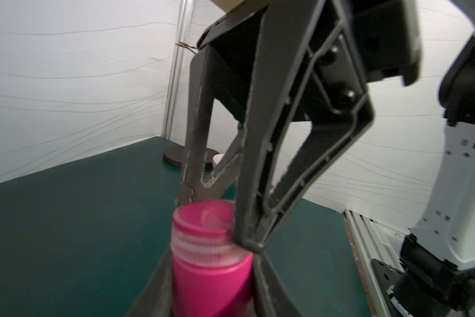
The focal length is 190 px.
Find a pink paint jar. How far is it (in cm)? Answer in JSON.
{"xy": [212, 287], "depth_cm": 6.9}
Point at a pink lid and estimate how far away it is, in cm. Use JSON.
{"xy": [202, 228], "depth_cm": 7.2}
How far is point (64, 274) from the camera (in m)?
0.270
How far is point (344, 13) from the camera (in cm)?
6.9
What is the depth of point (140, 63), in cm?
62.4
